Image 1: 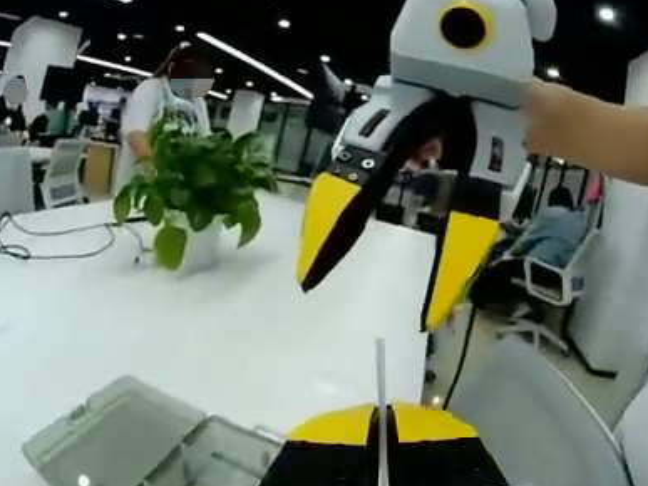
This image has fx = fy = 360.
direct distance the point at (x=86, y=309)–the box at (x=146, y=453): 0.334 meters
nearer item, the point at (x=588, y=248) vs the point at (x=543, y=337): the point at (x=588, y=248)
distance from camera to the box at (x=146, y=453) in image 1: 0.241 meters
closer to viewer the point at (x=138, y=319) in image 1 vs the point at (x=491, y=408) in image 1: the point at (x=491, y=408) in image 1
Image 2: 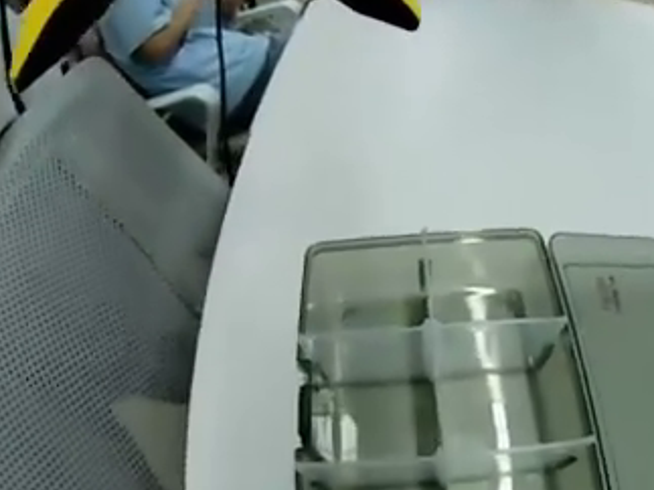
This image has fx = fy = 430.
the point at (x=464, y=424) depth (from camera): 0.183 meters
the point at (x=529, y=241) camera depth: 0.190 meters
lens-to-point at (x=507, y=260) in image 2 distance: 0.201 meters
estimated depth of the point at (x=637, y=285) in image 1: 1.611 meters
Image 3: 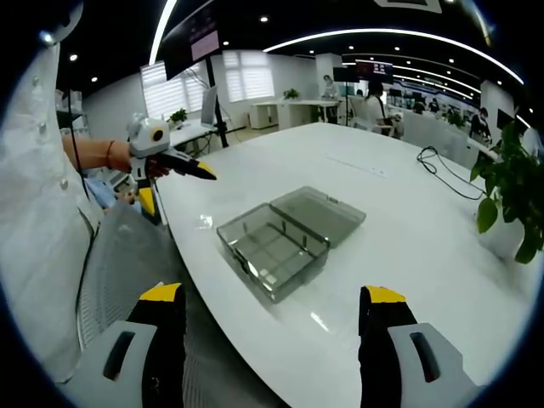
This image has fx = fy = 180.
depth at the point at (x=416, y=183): 0.442 meters
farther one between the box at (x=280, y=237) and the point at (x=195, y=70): the point at (x=195, y=70)
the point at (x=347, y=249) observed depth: 0.294 meters
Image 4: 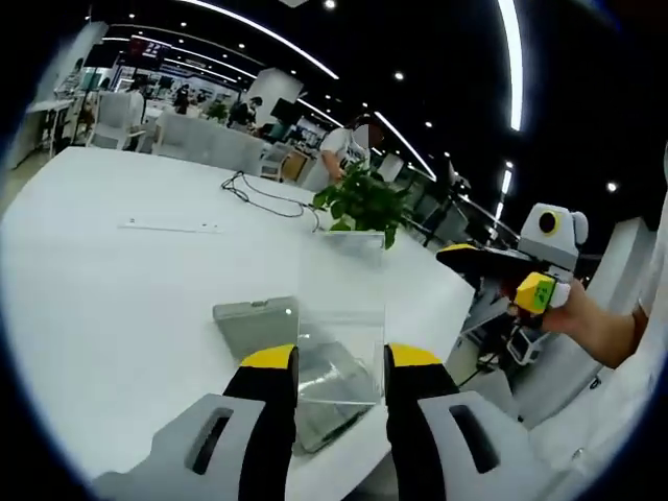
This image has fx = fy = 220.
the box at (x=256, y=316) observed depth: 0.316 meters
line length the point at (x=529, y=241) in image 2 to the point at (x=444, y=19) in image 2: 0.433 meters
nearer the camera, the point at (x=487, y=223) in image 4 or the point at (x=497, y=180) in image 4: the point at (x=497, y=180) in image 4
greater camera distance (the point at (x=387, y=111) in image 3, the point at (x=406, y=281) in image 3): the point at (x=387, y=111) in image 3
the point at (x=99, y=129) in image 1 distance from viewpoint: 4.627 meters
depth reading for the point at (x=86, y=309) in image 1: 0.473 meters
